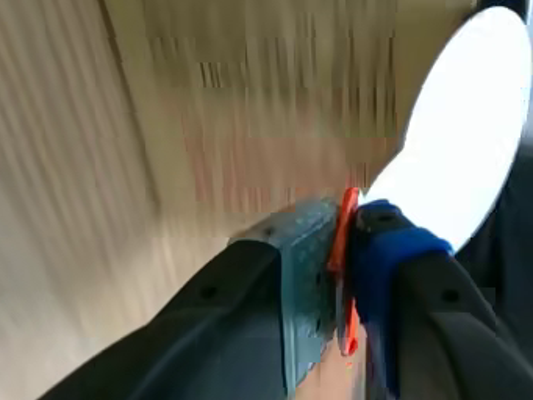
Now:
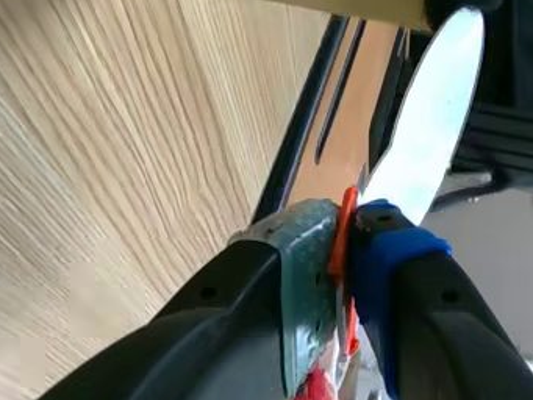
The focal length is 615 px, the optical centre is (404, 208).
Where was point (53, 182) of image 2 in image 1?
out of view
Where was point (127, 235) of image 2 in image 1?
out of view
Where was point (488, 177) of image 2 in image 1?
hidden
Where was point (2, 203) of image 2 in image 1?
out of view
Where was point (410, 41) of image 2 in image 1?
hidden
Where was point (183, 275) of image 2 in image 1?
out of view
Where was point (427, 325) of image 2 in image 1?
on the gripper
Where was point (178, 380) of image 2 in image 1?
on the gripper
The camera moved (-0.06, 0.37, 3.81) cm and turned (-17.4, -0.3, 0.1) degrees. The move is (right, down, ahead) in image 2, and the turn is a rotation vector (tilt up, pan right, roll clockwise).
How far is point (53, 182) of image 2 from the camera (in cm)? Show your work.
In image 1: out of view, so can't triangulate
Depth by eye: about 16.9 cm
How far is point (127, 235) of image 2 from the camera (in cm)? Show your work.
In image 1: out of view, so can't triangulate
Depth by eye: about 21.4 cm
